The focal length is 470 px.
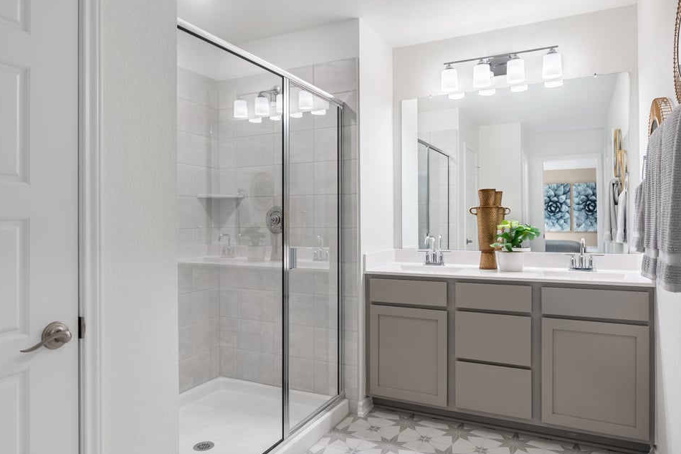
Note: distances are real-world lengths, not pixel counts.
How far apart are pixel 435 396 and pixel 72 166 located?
7.43 ft

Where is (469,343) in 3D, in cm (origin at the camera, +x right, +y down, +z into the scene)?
(74, 66, 265)

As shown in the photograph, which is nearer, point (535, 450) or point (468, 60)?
point (535, 450)

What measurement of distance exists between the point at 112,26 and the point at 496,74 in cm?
242

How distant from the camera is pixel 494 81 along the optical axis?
307cm

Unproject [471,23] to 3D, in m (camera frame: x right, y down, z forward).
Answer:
(0.83, -1.29, 2.94)

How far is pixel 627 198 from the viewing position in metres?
2.65

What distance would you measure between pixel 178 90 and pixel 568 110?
2324mm

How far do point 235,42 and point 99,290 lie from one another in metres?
2.50

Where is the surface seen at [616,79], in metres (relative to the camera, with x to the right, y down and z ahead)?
(1.67, -0.89, 2.79)

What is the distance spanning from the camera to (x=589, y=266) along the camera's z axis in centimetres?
283

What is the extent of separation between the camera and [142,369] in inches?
57.4

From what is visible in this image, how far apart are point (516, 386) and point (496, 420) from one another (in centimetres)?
29

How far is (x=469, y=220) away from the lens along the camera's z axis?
3.19 meters

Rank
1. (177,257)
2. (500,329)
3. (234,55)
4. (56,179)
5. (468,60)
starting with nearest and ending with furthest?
(56,179) → (177,257) → (234,55) → (500,329) → (468,60)

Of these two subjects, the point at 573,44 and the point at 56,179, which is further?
the point at 573,44

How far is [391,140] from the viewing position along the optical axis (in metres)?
3.38

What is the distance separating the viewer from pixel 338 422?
281 centimetres

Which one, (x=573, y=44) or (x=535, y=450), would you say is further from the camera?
(x=573, y=44)

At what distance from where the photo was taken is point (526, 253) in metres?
3.04

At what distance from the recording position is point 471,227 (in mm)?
3193

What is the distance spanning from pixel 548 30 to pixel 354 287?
79.8 inches

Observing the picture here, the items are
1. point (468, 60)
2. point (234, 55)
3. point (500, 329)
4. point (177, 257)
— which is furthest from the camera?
point (468, 60)
